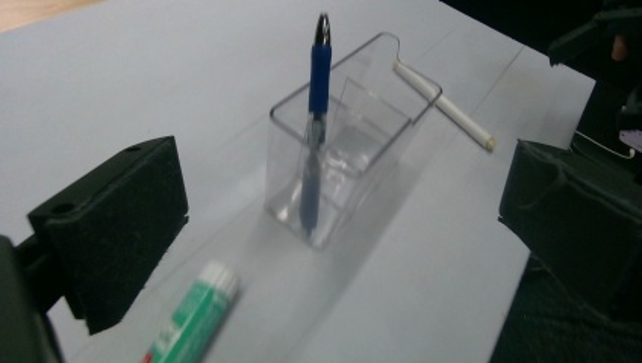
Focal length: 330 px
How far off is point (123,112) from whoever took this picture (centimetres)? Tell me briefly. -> In this image, the depth of point (123,112) is roughly 28.6 cm.
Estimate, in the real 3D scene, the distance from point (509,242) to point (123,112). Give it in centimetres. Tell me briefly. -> Point (509,242) and point (123,112) sit about 35.4 cm from each other.
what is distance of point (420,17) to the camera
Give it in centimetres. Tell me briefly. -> From the lens, point (420,17) is about 47.5 cm away.
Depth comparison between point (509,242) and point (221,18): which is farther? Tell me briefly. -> Between point (221,18) and point (509,242), the one that lies farther from the camera is point (221,18).
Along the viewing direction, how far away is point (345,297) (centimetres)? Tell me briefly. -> The depth of point (345,297) is 23.1 cm.
